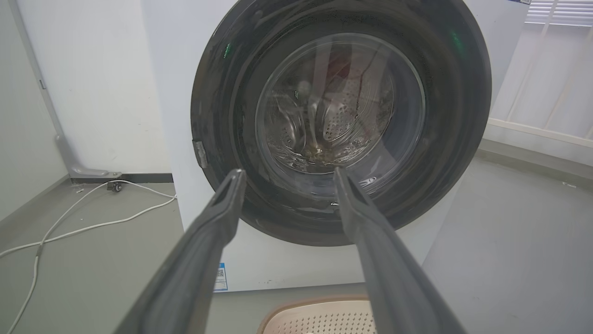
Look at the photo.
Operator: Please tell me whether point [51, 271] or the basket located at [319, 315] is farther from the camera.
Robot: Probably point [51, 271].
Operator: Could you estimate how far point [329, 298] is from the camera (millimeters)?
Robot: It's about 482 mm away.
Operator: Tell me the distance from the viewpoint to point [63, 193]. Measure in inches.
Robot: 41.0 in.
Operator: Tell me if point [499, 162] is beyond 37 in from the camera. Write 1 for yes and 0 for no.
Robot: 1
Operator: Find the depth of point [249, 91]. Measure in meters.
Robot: 0.379 m.
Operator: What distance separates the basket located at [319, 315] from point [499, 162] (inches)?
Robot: ~64.1 in
